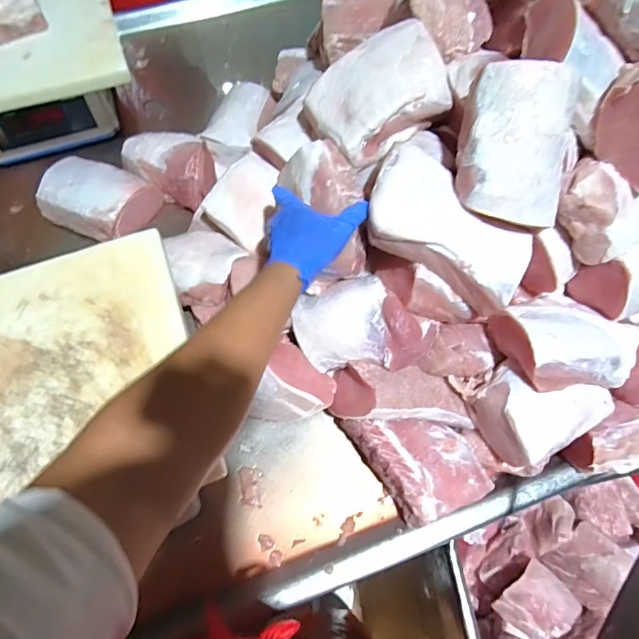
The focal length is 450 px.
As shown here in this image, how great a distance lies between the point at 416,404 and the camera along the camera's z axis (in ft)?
1.823

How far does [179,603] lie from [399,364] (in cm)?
38.3

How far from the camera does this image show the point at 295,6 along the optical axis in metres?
1.091

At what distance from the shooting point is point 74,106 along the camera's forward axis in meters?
0.785

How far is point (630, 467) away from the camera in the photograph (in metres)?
0.542

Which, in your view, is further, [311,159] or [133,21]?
[133,21]

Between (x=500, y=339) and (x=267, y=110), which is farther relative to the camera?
(x=267, y=110)

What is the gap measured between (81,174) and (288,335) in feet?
1.535

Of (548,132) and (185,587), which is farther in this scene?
(185,587)

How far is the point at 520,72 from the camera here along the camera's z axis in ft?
1.500

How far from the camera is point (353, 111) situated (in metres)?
0.551

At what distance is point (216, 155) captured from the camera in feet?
2.312

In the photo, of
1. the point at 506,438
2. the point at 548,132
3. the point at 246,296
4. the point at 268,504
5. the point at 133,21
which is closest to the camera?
the point at 246,296

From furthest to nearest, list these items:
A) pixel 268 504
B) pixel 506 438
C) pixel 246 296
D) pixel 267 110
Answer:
pixel 267 110, pixel 268 504, pixel 506 438, pixel 246 296

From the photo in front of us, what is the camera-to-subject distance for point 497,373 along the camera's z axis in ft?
1.795

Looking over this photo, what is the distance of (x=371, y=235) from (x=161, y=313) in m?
0.248

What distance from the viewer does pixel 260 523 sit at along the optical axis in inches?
22.82

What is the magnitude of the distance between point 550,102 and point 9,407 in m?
0.632

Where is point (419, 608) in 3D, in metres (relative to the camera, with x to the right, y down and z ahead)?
(0.257, 0.741, 1.166)

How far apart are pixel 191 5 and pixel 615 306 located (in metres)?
1.076

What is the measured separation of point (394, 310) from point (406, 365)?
0.240 ft

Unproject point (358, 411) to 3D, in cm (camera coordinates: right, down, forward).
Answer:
(4.8, 11.2, 55.3)

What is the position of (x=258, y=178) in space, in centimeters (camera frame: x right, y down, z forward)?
(-8.5, -19.6, 63.1)
